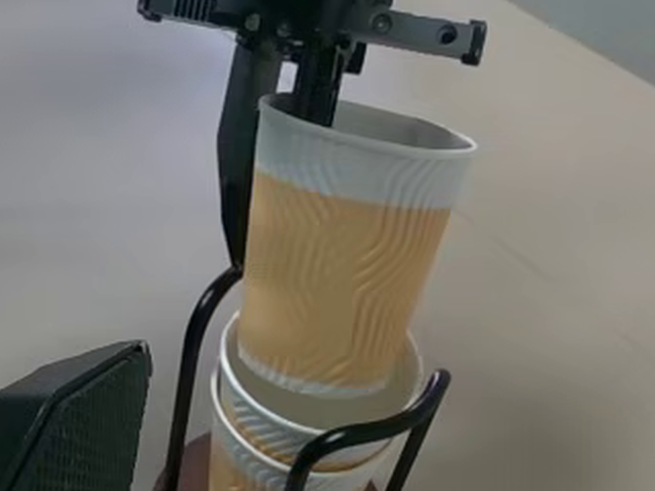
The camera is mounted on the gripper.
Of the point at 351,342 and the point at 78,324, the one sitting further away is the point at 78,324.
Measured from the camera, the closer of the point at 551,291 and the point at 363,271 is the point at 363,271.
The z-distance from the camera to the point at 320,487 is 26.8 centimetres.
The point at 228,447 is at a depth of 27.3 centimetres.
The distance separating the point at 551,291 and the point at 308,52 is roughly 30.2 centimetres.
